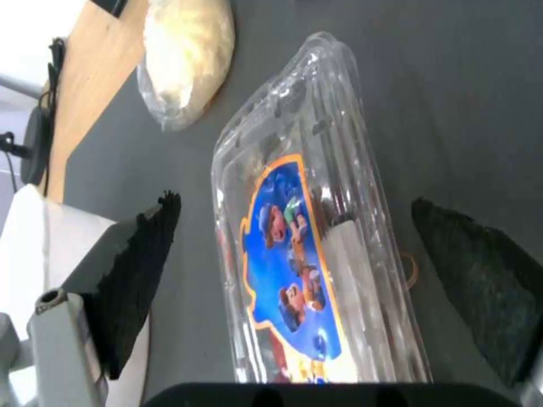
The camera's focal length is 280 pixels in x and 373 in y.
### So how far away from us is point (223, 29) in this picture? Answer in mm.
Close to 228 mm.

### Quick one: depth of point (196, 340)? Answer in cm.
Maybe 22.5 cm.

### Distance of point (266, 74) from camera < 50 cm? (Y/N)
Y

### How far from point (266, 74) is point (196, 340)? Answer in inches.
Roughly 6.7 in.

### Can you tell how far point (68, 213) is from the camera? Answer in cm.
Close to 25.4 cm.

